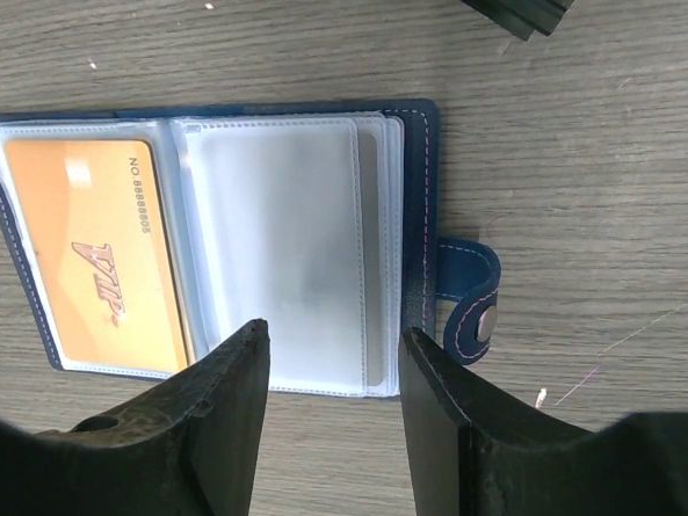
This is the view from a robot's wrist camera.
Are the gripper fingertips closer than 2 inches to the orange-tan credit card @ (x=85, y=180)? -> No.
